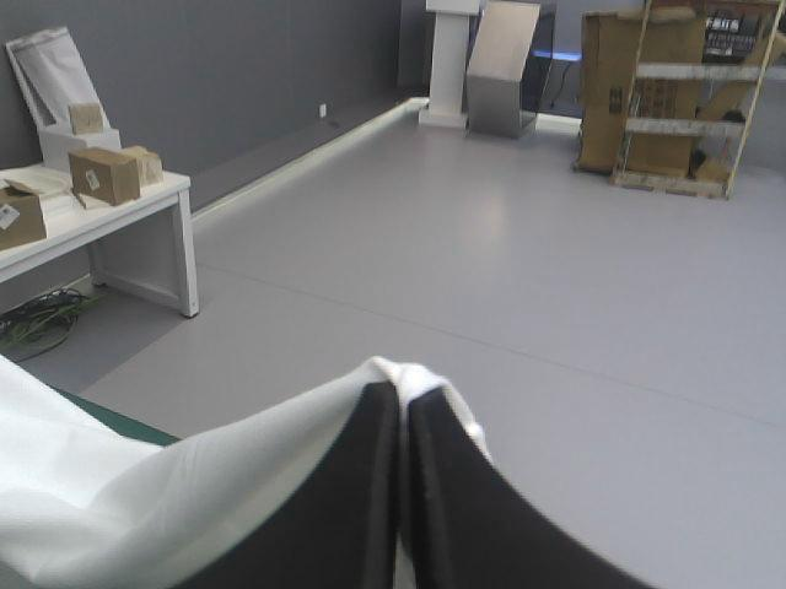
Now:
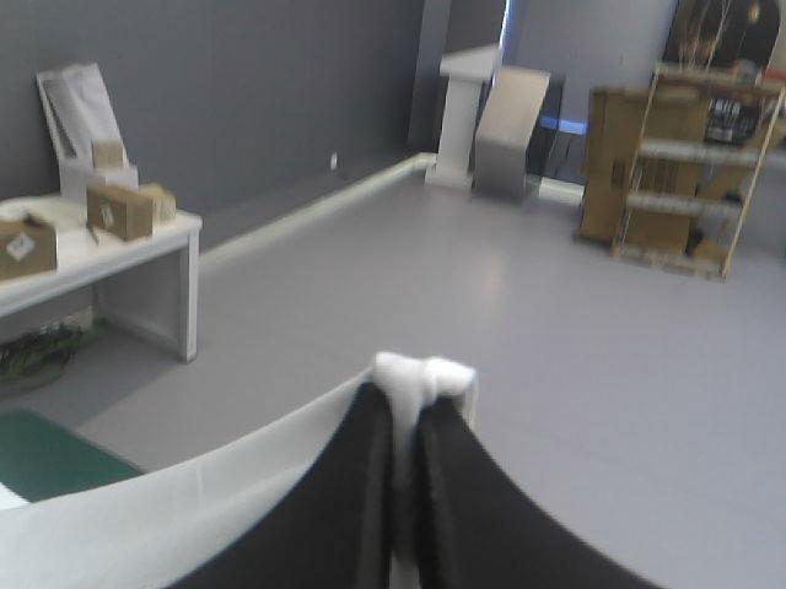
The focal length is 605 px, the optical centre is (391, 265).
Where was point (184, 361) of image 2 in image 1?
[188, 317]
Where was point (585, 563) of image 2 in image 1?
on the gripper
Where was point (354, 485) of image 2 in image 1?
on the gripper
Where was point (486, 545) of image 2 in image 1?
on the gripper
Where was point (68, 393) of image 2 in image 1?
[75, 361]
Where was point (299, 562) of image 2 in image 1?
on the gripper
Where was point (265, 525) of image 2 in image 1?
on the gripper
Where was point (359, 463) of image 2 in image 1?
on the gripper
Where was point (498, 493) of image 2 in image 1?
on the gripper
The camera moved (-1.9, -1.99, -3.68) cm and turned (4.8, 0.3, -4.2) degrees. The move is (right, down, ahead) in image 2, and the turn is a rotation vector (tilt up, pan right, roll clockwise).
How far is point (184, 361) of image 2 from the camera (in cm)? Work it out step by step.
Same point in image 1: (188, 317)
Lens distortion: small
Corrected for the turn = (188, 317) rotated by (-4.8, -0.3, 4.2) degrees = (177, 353)
Disparity in y = 353 - 361 = -8 px, too small to triangulate
Estimated depth ~ 266.7 cm
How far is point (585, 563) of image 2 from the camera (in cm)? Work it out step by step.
Same point in image 1: it moves with the camera, so can't triangulate
Estimated depth ~ 6.3 cm
